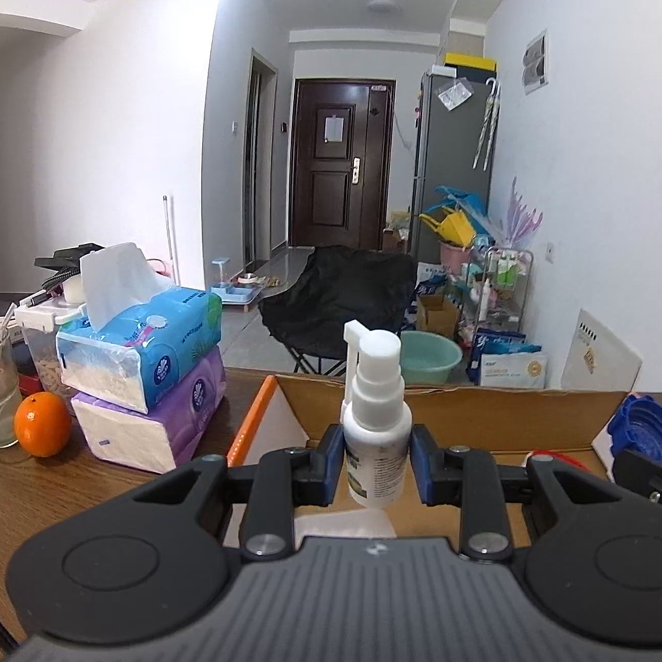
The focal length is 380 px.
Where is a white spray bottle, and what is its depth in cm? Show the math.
Location: (376, 417)
Opposite edges: (341, 414), (411, 414)
Size in pixels = 411 - 341 = 70 px
Actual size ≈ 2.5 cm
Depth = focal length * actual size / size in pixels = 380 * 2.5 / 70 = 13.6 cm
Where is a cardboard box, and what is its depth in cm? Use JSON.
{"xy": [438, 315], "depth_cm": 210.0}
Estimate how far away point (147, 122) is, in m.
1.949
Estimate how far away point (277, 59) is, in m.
3.101
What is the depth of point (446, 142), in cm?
250.3
